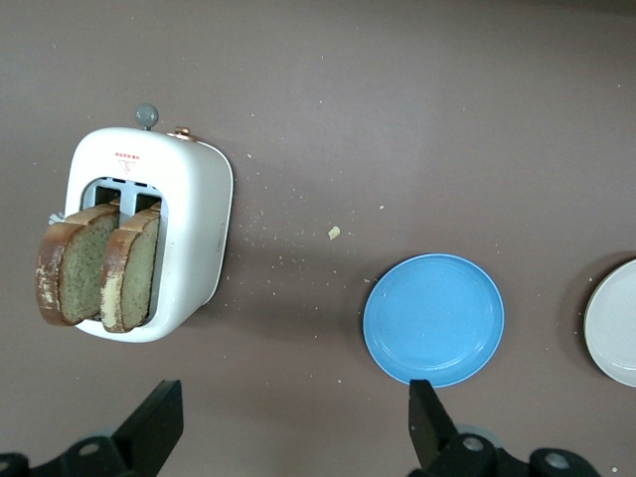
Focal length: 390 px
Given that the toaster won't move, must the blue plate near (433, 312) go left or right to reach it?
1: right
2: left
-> 2: left
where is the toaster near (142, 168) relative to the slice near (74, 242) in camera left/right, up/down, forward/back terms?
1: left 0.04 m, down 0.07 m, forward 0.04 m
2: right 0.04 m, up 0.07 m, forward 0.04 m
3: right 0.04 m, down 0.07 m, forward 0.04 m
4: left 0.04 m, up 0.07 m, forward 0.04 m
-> 2: right 0.04 m, up 0.07 m, forward 0.04 m
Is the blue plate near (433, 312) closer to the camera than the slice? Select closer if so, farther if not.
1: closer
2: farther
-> 2: farther
